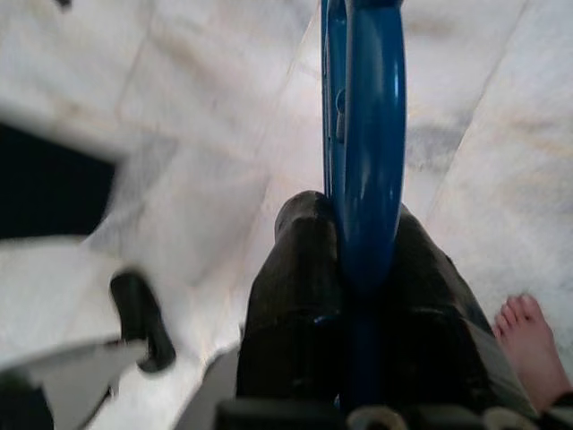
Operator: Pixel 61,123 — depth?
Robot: Roughly 68.2 cm
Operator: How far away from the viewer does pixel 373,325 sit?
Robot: Roughly 6.3 cm
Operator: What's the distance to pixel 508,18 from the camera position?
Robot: Roughly 65.1 cm
